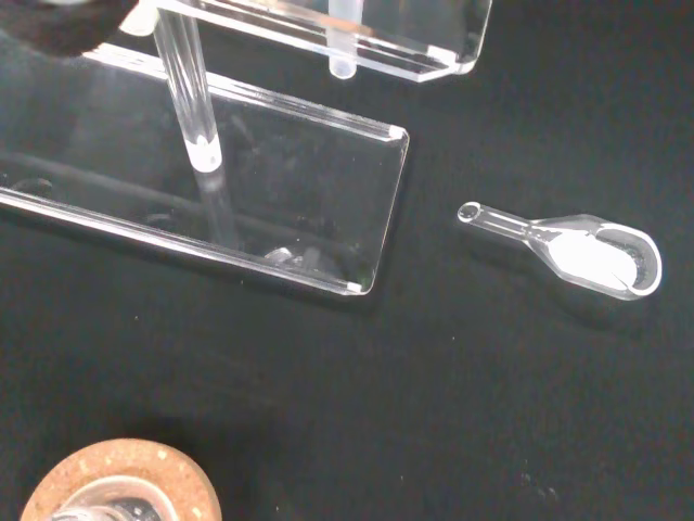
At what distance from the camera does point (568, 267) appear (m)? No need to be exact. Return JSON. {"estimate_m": 0.34}
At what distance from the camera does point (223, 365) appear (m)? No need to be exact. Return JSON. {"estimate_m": 0.32}
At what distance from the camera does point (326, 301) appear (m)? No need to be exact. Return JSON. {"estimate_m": 0.33}
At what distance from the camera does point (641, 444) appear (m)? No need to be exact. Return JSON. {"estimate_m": 0.33}
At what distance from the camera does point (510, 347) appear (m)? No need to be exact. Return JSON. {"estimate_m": 0.33}
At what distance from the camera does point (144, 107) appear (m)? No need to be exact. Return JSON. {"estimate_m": 0.35}
